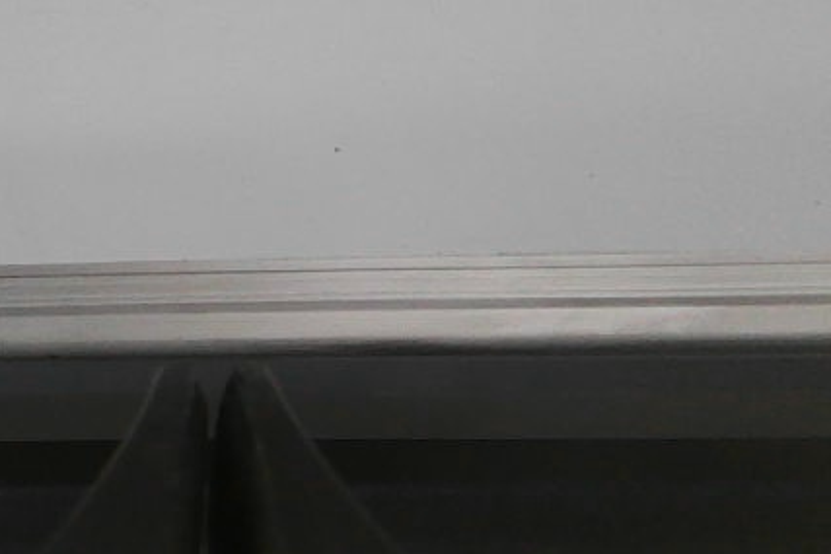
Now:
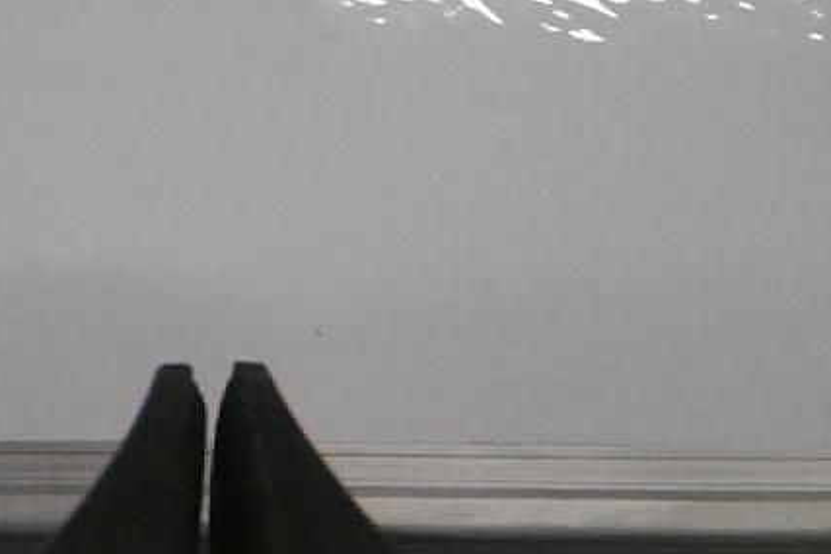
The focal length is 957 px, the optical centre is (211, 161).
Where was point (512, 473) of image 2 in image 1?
[541, 283]
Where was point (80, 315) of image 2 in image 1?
[87, 137]
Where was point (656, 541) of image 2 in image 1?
[690, 346]
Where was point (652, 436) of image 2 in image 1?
[689, 242]
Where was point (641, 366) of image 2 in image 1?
[679, 171]
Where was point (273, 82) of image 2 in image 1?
out of view
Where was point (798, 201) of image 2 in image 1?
out of view
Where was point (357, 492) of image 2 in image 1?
[379, 306]
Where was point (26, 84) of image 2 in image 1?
out of view
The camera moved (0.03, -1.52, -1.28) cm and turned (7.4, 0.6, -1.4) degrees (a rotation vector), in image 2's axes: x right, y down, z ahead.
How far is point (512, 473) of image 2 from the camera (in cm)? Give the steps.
Match in image 1: (541, 283)
Lens distortion: small
Without the rotation = (541, 283) rotated by (-7.4, -0.6, 1.4) degrees = (534, 419)
Parallax in y = 419 - 473 = -54 px
Pixels from centre = 419 - 161 = 258 px
Depth = (focal length · move down - pixels from centre · move ahead) / parallax = (957 · (-1.52) - 258 · (-1.28)) / (-54) = (-1454.64 - (-330.24)) / (-54) = -1124.4 / (-54) = 20.8 cm
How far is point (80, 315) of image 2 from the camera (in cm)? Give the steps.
Match in image 1: (87, 137)
Lens distortion: small
Without the rotation = (87, 137) rotated by (-7.4, -0.6, 1.4) degrees = (75, 258)
Parallax in y = 258 - 315 = -57 px
Pixels from centre = 258 - 161 = 97 px
Depth = (focal length · move down - pixels from centre · move ahead) / parallax = (957 · (-1.52) - 97 · (-1.28)) / (-57) = (-1454.64 - (-124.16)) / (-57) = -1330.48 / (-57) = 23.3 cm
